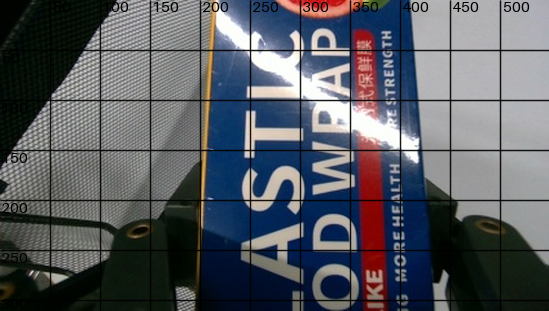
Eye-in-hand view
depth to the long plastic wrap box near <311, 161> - 7.0 centimeters
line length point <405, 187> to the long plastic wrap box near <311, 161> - 2.3 centimeters
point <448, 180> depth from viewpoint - 22.6 centimeters
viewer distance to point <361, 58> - 7.2 centimeters
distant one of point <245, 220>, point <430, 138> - Point <430, 138>
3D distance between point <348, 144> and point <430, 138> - 20.6 centimeters
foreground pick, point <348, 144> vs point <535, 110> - Point <348, 144>
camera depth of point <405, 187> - 6.7 centimeters
